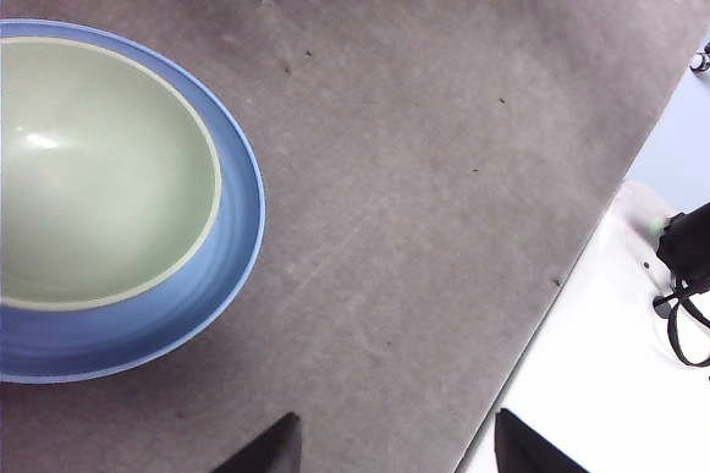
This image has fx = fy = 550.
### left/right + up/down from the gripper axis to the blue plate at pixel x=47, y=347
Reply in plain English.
The sideways and vertical offset from the gripper's axis to the blue plate at pixel x=47, y=347 is 6.0 in left and 1.3 in down.

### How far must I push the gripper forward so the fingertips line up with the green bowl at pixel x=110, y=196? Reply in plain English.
Measured along the approach axis, the fingertips are short of the green bowl at pixel x=110, y=196 by 6.9 in.

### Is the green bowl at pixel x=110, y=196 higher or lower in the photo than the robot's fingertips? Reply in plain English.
In the photo, the green bowl at pixel x=110, y=196 appears higher than the robot's fingertips.

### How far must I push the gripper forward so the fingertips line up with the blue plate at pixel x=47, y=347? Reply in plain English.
Measured along the approach axis, the fingertips are short of the blue plate at pixel x=47, y=347 by 4.3 in.

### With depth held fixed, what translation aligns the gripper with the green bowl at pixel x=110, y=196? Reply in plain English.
You point straight at the green bowl at pixel x=110, y=196 after moving 5.8 in left and 0.7 in up.

